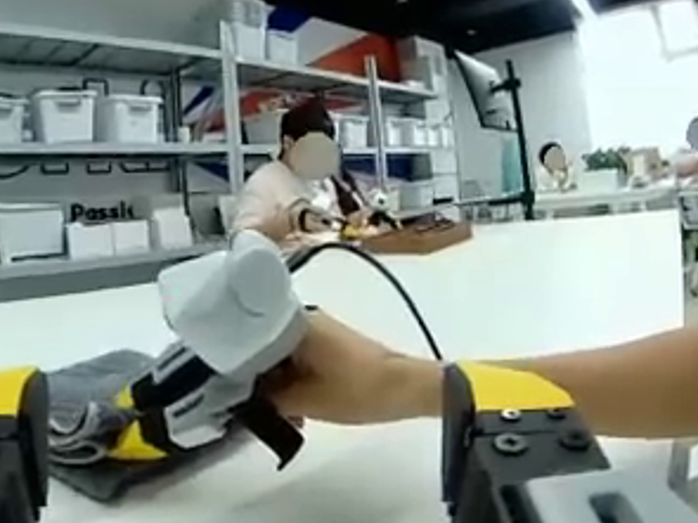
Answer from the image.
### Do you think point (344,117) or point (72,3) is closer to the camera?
point (72,3)

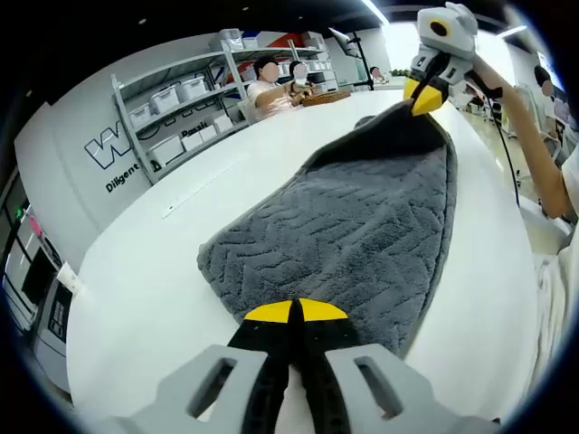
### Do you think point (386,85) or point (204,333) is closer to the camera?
point (204,333)

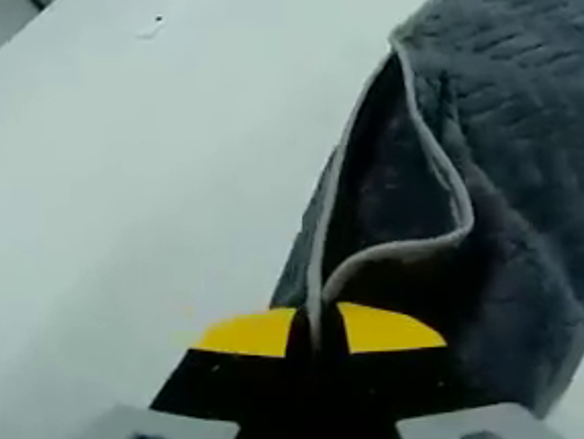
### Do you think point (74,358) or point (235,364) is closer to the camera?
point (235,364)

